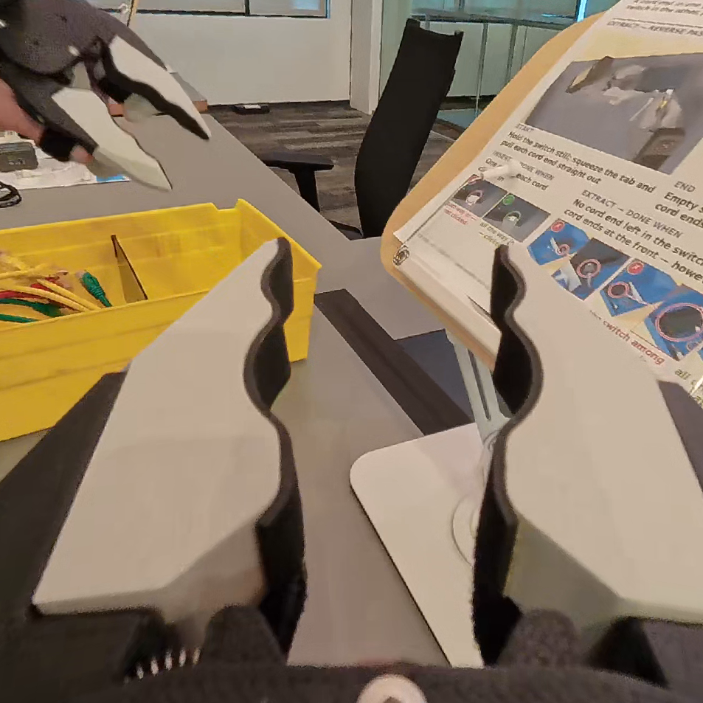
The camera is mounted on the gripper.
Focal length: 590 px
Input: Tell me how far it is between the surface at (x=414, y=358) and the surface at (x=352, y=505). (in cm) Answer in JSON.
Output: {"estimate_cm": 20.5}
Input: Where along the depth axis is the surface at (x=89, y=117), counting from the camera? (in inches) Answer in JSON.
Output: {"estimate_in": 16.2}
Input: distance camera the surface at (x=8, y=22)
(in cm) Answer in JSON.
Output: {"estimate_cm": 38.4}
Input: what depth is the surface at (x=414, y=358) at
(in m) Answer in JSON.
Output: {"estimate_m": 0.599}
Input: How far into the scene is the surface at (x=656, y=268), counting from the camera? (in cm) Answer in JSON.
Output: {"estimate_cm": 26.4}
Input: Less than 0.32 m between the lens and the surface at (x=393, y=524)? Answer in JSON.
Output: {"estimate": false}
